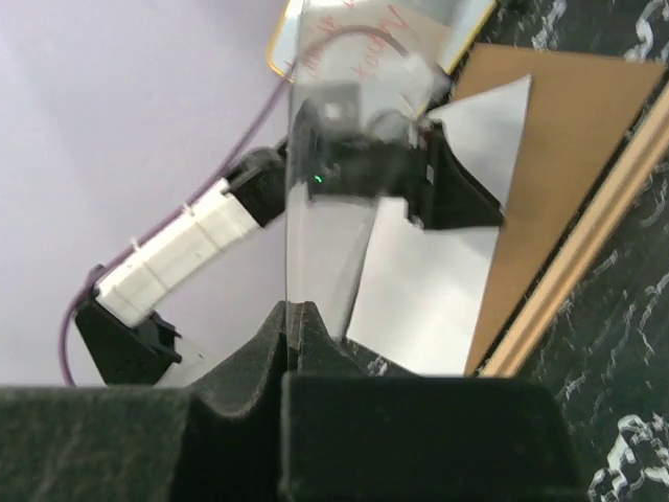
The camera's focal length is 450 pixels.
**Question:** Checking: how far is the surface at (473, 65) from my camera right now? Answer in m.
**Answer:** 0.667 m

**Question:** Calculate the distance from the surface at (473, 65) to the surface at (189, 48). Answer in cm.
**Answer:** 44.5 cm

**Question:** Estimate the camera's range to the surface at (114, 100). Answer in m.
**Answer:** 0.720 m

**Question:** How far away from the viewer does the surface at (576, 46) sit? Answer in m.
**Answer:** 0.512 m

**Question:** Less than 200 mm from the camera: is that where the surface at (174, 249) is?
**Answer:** No

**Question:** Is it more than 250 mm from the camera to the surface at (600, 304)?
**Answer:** Yes

